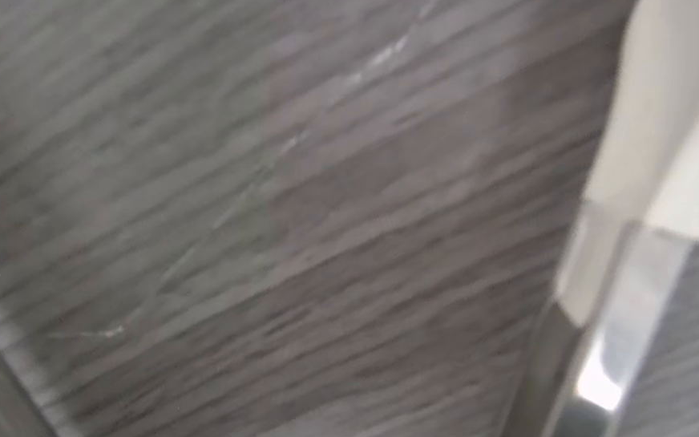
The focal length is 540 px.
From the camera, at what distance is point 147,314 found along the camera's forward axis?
83 millimetres

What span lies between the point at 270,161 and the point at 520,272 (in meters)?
0.040

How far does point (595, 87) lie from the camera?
0.257 feet

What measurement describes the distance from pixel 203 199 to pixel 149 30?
0.022m

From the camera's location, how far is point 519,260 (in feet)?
0.266

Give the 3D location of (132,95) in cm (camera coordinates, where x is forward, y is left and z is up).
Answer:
(7.9, 3.1, 1.6)

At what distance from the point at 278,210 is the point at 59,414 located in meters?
0.050

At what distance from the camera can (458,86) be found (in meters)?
0.079

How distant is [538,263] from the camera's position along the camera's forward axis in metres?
0.081

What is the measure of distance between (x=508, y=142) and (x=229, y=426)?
0.195ft

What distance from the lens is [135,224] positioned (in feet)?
0.266

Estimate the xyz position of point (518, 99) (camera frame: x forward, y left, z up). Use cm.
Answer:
(7.9, -2.3, 1.4)

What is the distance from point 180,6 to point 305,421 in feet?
0.198

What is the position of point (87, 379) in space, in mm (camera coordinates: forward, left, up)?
(84, 44, -25)

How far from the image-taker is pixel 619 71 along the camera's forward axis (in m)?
0.078

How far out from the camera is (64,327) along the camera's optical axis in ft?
0.273

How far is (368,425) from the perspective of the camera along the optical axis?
0.277ft
